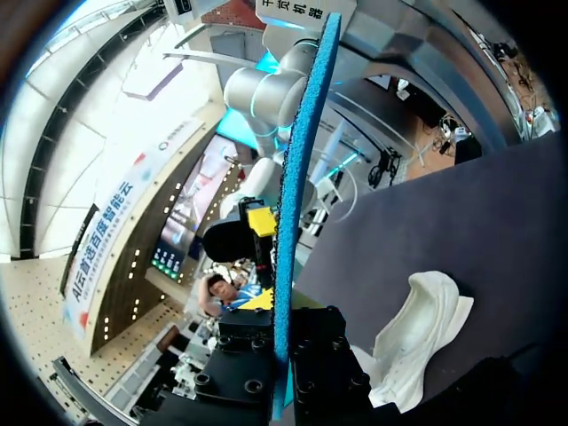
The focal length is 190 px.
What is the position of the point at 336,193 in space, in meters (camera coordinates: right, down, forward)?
(0.521, -0.233, 1.736)

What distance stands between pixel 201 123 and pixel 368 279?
21.607ft

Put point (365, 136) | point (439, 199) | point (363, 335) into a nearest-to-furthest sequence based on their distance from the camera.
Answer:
point (439, 199) < point (363, 335) < point (365, 136)

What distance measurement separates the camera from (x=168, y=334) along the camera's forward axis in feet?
16.505

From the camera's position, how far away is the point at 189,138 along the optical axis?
528.9 cm

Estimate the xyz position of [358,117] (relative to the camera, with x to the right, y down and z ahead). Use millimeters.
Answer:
(778, -1026, 1623)

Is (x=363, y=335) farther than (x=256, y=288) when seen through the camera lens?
No

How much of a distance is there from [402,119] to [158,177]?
6.384m

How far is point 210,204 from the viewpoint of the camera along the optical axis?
642.4cm

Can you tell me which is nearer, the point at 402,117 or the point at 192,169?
the point at 402,117

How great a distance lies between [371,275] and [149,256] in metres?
7.908

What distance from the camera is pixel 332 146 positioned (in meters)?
2.452

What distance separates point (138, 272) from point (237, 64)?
24.288ft

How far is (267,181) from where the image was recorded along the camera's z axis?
0.433 meters

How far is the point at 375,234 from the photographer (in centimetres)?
53.1

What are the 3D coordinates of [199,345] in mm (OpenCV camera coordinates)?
(-2728, 4212, 4666)

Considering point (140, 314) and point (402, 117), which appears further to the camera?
point (140, 314)

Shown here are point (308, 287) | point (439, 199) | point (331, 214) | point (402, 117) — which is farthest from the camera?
point (402, 117)

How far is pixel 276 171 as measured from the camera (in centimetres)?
43.4

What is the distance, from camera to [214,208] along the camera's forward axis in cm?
646.2

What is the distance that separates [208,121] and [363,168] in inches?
203.43

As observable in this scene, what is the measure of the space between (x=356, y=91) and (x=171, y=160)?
18.903 ft

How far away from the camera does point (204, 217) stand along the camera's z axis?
21.039ft
